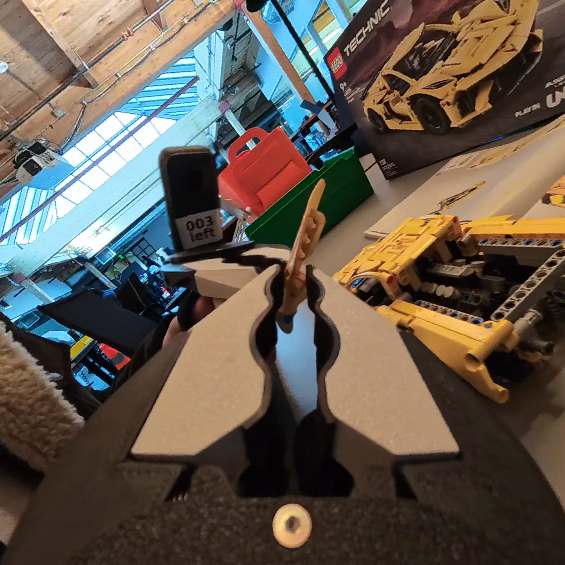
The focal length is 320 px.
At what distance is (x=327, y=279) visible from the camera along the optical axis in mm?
121

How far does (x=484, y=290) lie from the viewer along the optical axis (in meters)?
0.203

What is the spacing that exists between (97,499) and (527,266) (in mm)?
240

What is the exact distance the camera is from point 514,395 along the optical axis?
165 millimetres

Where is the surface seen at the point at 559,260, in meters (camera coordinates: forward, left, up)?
(0.161, -0.144, 0.010)

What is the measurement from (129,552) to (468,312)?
8.59 inches

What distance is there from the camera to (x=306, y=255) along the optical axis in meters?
0.145

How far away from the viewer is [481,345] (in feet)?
0.484

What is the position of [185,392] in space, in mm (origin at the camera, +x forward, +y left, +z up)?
(76, 23, -27)

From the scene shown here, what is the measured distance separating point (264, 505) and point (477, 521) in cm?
3.5

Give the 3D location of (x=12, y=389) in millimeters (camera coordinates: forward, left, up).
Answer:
(242, 196, -80)

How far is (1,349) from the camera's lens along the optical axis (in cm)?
24.5

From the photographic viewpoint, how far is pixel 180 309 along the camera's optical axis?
1.116 feet

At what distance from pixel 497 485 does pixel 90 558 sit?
0.067m

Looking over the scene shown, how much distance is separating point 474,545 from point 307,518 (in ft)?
0.081

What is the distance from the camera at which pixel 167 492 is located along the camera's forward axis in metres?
0.056

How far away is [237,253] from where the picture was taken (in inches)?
10.39
